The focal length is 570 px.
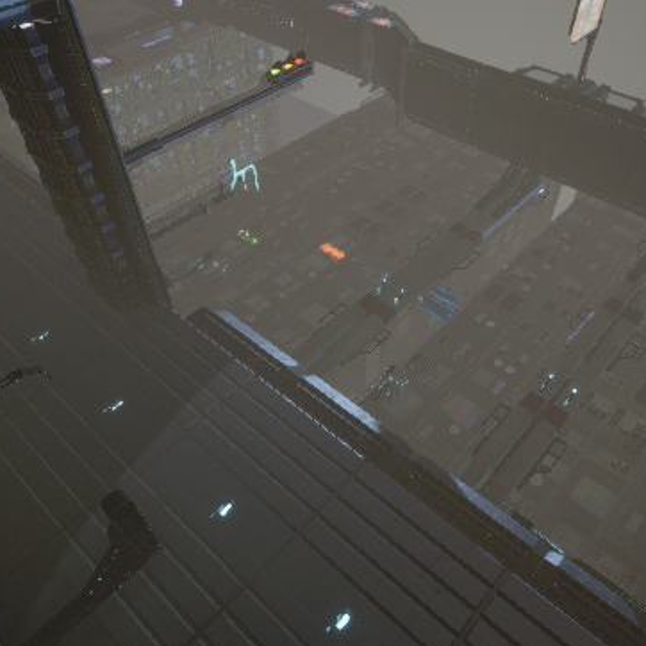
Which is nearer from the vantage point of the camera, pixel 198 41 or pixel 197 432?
pixel 197 432

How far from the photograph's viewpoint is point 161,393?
76.4ft

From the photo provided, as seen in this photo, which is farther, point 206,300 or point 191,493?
point 206,300

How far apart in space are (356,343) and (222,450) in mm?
11384

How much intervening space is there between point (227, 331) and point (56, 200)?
28.2 feet

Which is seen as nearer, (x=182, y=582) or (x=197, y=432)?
(x=182, y=582)

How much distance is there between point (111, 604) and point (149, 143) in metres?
16.3

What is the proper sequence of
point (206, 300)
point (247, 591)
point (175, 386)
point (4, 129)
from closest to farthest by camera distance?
1. point (247, 591)
2. point (175, 386)
3. point (206, 300)
4. point (4, 129)

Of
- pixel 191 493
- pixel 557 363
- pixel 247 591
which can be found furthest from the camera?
pixel 557 363

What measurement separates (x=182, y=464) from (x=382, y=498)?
294 inches

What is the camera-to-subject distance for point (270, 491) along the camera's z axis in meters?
20.1

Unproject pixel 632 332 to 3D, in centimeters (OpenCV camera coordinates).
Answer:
(1711, 58, 3062)

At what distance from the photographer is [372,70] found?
49714 millimetres

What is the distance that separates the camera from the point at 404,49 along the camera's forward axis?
41448 millimetres

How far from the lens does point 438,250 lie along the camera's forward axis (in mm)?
35510

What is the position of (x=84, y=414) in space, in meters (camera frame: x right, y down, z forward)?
(-9.36, 3.68, 22.98)

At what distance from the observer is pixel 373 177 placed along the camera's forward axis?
52394mm

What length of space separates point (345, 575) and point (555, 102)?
31.7 meters

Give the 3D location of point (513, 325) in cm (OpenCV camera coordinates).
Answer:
(1366, 25, 4020)

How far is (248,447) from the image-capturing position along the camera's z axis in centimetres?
2141

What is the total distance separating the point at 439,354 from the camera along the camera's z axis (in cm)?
3672

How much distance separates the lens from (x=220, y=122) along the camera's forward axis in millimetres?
47993

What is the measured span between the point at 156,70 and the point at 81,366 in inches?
2356
